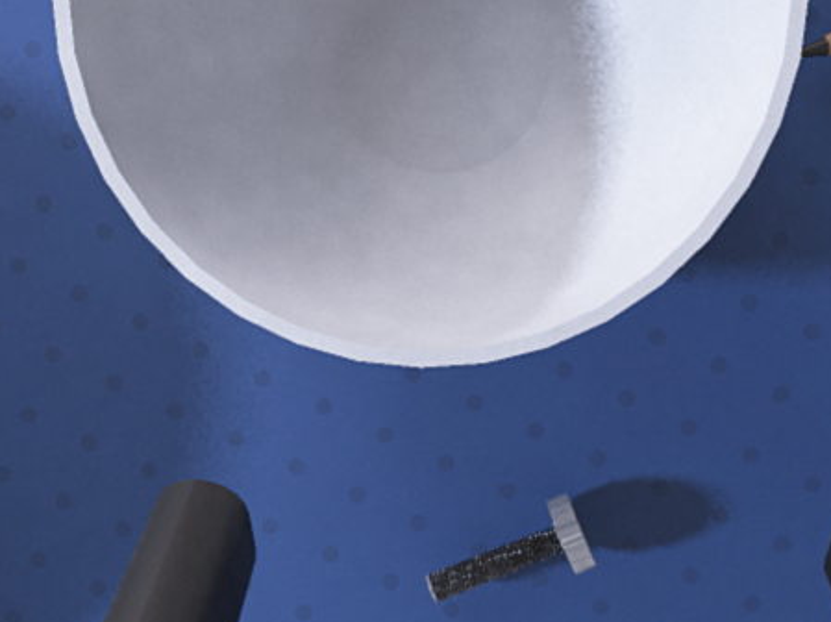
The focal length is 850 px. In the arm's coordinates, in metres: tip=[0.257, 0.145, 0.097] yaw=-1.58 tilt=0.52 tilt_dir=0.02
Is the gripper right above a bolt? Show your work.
Bolt: at (517, 554)
Spot straight below the gripper: (516, 411)
Offset right in the image ~ 0.001 m
Offset up in the image ~ -0.034 m
Image right, in the arm's axes = (cos(yaw), sin(yaw)) = (cos(-1.58), sin(-1.58)) = (-0.009, -1.000)
Image up, in the arm's axes = (-sin(yaw), cos(yaw)) = (1.000, -0.009)
Move = offset right * image right + offset up * image up = 0.001 * (-0.009, -1.000) + (-0.034) * (1.000, -0.009) = (-0.034, -0.001) m
Goal = tip + move = (0.257, 0.145) + (-0.034, -0.001) = (0.223, 0.144) m
Distance to move = sqrt((-0.034)**2 + (-0.001)**2) = 0.034 m
Lined up (within 0.02 m)? 0.034 >= 0.02, so no
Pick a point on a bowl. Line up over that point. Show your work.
Bowl: at (430, 91)
Spot straight below the gripper: (516, 411)
Offset right in the image ~ -0.023 m
Offset up in the image ~ 0.082 m
Image right, in the arm's axes = (cos(yaw), sin(yaw)) = (cos(-1.58), sin(-1.58)) = (-0.009, -1.000)
Image up, in the arm's axes = (-sin(yaw), cos(yaw)) = (1.000, -0.009)
Move = offset right * image right + offset up * image up = -0.023 * (-0.009, -1.000) + 0.082 * (1.000, -0.009) = (0.082, 0.022) m
Goal = tip + move = (0.257, 0.145) + (0.082, 0.022) = (0.339, 0.167) m
Distance to move = sqrt(0.082**2 + 0.022**2) = 0.085 m
Lined up already (within 0.02 m)? 0.085 >= 0.02, so no
